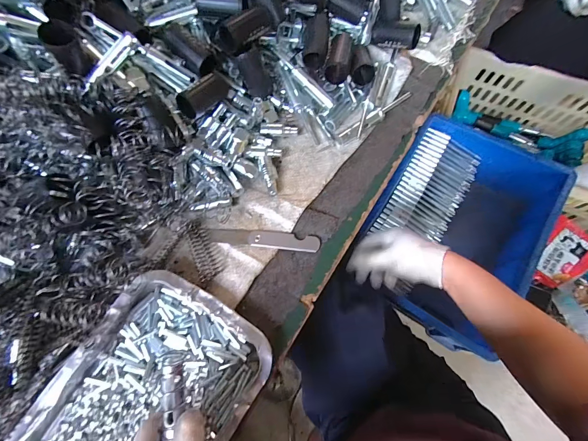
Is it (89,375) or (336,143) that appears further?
(336,143)

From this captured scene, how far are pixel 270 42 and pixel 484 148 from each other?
1.665 feet

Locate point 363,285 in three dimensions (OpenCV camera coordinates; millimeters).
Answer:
(103, 97, 437)

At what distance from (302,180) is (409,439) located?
30.8 centimetres

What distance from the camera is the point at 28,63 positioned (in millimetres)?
344

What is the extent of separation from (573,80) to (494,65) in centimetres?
20.7

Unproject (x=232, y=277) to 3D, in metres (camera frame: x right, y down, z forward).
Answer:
(-0.076, 0.070, 0.361)

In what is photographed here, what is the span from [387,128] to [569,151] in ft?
2.768

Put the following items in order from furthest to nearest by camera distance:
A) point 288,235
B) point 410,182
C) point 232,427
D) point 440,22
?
1. point 410,182
2. point 440,22
3. point 288,235
4. point 232,427

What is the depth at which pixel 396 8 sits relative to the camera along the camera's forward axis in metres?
0.428

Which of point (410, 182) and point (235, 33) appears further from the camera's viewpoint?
point (410, 182)

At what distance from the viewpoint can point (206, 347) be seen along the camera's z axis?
32.8 cm

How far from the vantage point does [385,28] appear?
1.413ft

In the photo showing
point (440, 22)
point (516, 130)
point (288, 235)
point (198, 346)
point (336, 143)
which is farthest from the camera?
point (516, 130)

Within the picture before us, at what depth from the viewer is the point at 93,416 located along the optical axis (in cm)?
30.8

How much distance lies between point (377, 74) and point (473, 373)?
32.74 inches

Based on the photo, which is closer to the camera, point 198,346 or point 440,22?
point 198,346

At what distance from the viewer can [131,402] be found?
0.315 meters

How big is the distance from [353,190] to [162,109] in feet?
0.843

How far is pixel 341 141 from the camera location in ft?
1.354

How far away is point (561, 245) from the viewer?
0.597 meters

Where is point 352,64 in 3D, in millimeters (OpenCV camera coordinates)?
(79, -213, 402)

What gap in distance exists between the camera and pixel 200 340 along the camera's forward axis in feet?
1.077
